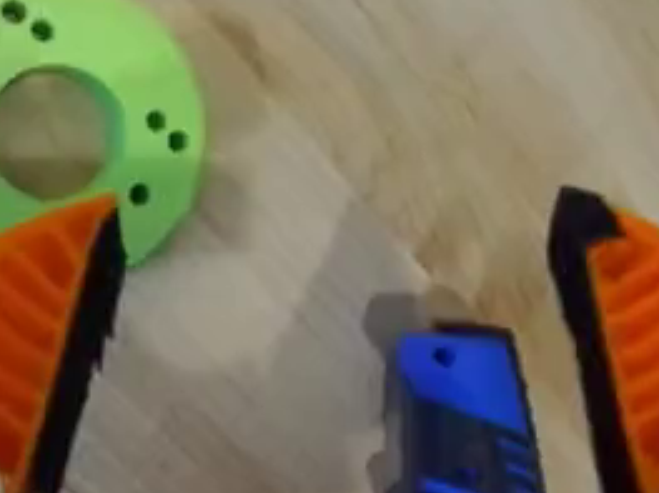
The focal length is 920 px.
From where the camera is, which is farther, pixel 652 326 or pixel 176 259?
pixel 176 259

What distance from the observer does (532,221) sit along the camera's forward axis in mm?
358

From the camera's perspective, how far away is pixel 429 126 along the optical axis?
1.087 feet

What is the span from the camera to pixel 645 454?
0.148 m

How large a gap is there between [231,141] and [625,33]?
18.3cm

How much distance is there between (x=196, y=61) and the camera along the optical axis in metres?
0.286

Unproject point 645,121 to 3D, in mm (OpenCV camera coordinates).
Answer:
(132, -53, 384)

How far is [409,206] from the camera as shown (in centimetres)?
32.9

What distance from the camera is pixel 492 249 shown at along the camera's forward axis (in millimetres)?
348

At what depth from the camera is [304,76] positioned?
30.5 centimetres

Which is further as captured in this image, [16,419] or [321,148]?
[321,148]

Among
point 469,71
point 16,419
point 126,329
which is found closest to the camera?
point 16,419

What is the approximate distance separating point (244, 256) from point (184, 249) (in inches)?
0.82

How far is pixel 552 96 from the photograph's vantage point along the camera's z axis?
0.359 meters

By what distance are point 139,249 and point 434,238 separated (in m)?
0.118

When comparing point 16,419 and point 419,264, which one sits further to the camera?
point 419,264

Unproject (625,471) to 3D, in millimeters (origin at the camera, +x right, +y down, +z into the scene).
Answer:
(48, 36, 152)

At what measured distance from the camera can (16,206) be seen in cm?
24.5

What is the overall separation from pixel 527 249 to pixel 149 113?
16.4 centimetres

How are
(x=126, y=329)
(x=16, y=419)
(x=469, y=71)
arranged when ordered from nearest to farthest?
(x=16, y=419), (x=126, y=329), (x=469, y=71)

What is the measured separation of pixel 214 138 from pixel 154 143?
0.108ft

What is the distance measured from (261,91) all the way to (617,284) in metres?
0.156

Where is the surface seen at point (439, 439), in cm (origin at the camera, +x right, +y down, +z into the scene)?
(3.3, 5.8, 28.4)
